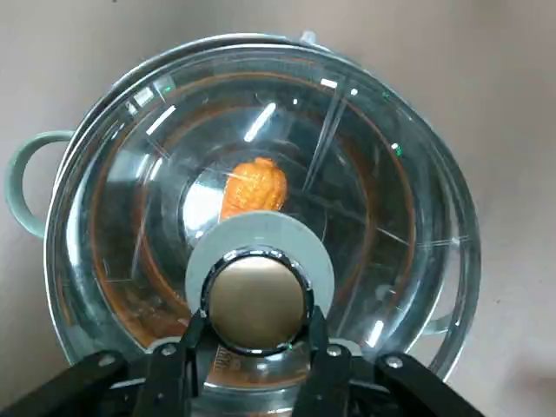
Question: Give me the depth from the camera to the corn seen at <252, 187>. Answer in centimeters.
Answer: ~23.9 cm

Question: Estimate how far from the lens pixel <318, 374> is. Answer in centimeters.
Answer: ~9.3 cm

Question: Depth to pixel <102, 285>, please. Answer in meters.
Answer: ~0.204 m

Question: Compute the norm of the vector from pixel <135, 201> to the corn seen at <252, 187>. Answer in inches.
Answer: ~3.0 in

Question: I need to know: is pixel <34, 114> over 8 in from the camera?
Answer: Yep

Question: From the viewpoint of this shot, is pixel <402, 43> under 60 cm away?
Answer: Yep

